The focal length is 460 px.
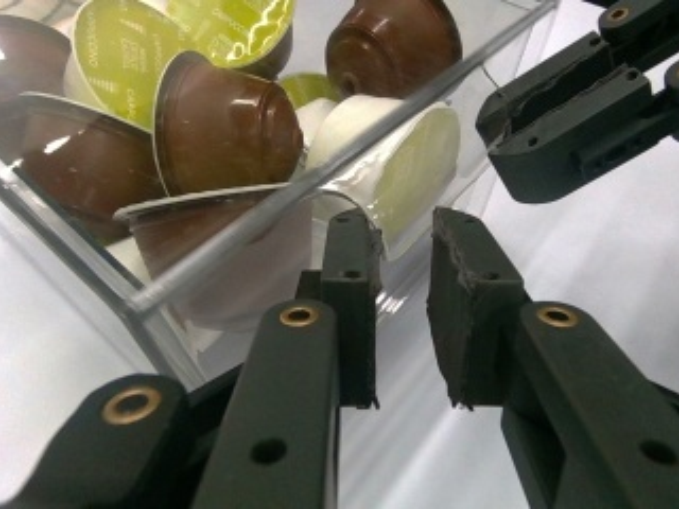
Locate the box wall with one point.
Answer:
(242, 240)

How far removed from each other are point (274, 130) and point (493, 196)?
15.2 centimetres

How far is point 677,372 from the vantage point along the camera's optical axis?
18.0cm

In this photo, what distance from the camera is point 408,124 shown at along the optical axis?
118 millimetres

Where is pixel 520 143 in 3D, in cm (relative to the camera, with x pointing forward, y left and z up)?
(11.5, -4.7, 2.9)

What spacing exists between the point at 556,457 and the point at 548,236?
0.18m

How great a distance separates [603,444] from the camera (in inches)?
1.80

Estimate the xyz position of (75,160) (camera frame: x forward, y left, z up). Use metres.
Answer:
(0.119, 0.066, 0.024)

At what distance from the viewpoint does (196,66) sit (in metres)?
0.13

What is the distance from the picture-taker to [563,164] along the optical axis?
0.375 ft

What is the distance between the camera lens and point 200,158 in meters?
0.12

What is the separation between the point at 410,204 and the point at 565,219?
142 mm

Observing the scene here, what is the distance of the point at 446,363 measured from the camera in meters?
0.09

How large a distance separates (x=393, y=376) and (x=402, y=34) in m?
0.12

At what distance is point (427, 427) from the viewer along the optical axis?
168 millimetres

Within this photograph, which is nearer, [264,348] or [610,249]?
[264,348]

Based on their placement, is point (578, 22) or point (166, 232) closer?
point (166, 232)

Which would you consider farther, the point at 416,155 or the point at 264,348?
the point at 416,155
